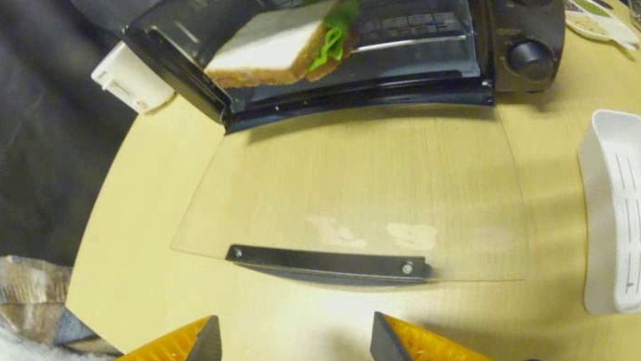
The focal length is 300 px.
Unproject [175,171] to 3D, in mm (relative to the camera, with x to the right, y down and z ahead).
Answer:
(-208, -18, 401)

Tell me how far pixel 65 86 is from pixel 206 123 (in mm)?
576

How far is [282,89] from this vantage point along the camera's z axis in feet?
1.03

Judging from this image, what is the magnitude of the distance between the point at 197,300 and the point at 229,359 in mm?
83

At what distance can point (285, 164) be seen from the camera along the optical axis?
30.9cm

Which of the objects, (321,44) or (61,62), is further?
(61,62)

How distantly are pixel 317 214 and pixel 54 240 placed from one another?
0.80 m

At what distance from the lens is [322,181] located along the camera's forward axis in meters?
0.28

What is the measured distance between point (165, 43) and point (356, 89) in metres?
0.19

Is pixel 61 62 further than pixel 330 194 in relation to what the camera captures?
Yes

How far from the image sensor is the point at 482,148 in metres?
0.23

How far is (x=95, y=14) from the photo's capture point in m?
0.56

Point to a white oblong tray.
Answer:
(627, 214)

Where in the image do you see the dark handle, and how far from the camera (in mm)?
(328,264), 208 mm

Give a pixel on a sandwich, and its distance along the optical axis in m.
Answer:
[283,46], 0.222 m

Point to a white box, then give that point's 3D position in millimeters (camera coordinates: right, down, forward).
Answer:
[129, 79], at (-338, -220, 438)

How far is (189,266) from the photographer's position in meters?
0.31

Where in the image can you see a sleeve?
(23, 319)

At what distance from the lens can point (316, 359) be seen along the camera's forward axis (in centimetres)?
20.6

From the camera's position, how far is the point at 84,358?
412 millimetres

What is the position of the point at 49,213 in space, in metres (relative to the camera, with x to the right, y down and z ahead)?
(-0.733, 0.084, 0.565)

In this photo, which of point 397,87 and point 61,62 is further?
point 61,62
